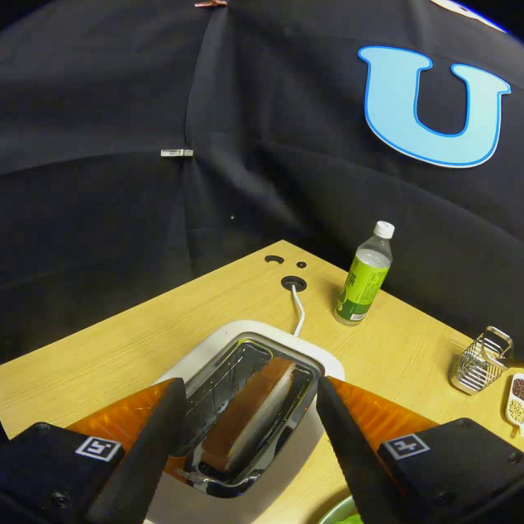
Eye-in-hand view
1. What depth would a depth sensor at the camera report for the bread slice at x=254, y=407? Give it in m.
It's roughly 0.123 metres from the lens.
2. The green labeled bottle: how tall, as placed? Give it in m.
It stands 0.201 metres high.
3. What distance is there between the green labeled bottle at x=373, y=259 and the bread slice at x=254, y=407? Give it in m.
Close to 0.355 metres.
